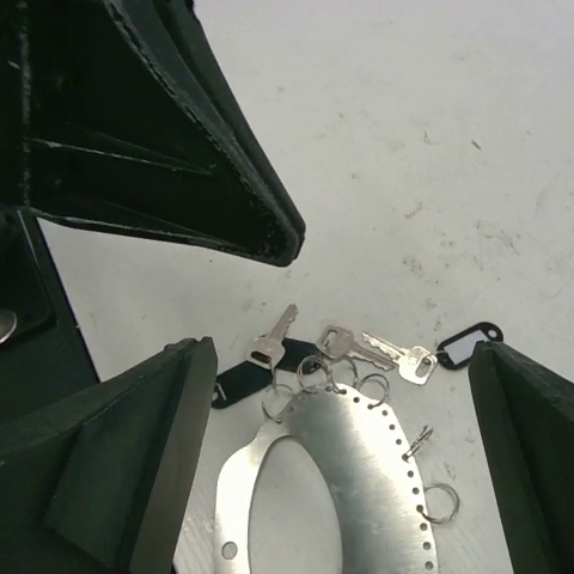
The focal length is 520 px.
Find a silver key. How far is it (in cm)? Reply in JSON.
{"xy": [266, 352], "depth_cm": 34.3}
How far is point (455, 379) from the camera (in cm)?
33.2
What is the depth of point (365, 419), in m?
0.32
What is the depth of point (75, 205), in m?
0.15
